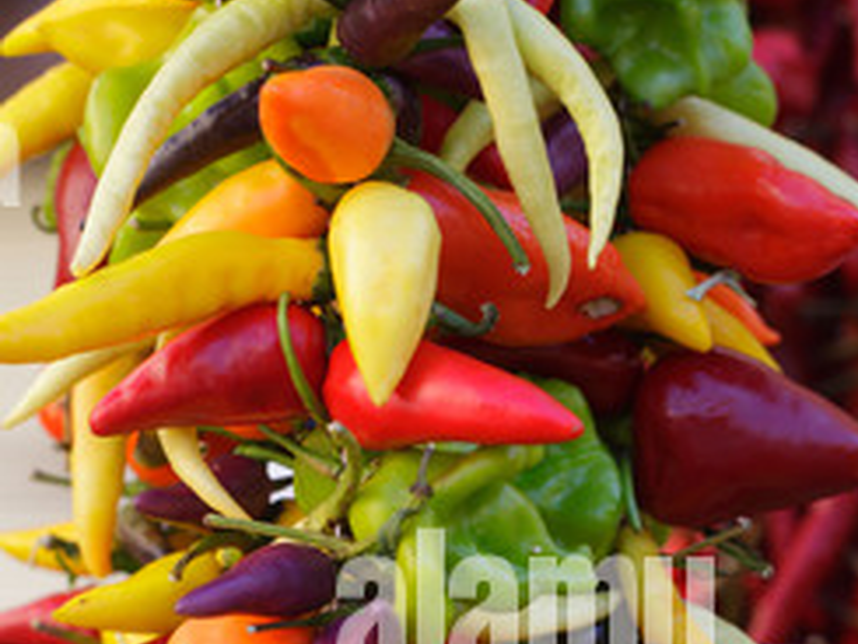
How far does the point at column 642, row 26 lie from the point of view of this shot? ~83 cm
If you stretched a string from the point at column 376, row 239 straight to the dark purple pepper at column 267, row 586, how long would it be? ~10 cm
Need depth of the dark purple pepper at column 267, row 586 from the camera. ~76 cm
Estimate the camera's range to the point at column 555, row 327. ~80 cm
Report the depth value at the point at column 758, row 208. ~83 cm
